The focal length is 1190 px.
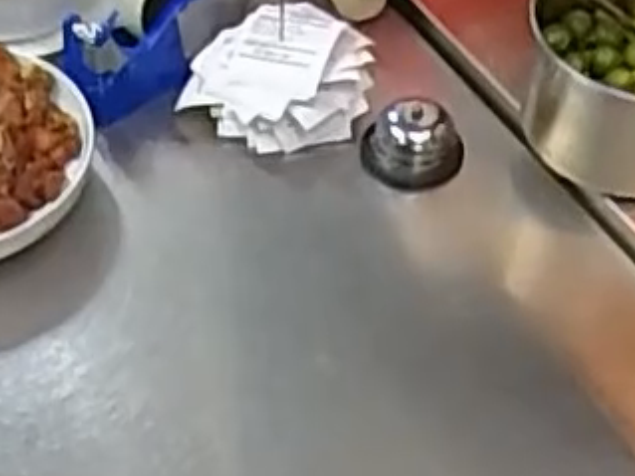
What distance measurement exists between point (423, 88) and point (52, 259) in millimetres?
339

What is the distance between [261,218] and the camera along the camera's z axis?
0.916 metres

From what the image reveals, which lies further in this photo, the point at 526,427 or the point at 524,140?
the point at 524,140

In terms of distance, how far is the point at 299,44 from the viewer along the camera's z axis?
0.963 meters

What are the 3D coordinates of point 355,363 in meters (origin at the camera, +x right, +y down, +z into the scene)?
(0.027, 0.091, 0.866)

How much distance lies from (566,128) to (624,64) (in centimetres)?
8.0

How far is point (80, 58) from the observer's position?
93.4 cm

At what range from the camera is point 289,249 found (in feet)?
2.958

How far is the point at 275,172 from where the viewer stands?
0.977 metres

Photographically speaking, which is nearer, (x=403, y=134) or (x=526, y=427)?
(x=526, y=427)

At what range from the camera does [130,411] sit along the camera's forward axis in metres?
0.821

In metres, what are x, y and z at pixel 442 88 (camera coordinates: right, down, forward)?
(0.106, -0.126, 1.014)

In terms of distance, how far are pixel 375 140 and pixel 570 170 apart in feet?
0.519

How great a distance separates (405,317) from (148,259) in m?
0.198

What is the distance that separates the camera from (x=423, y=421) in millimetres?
843

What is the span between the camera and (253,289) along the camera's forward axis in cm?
88.3

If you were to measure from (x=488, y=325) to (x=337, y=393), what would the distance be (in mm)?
134

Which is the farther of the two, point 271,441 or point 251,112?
point 251,112

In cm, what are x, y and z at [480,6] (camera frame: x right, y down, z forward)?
(15.2, -21.6, 112.4)

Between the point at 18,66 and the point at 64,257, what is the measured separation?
16.7 centimetres

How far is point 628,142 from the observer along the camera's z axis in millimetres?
873
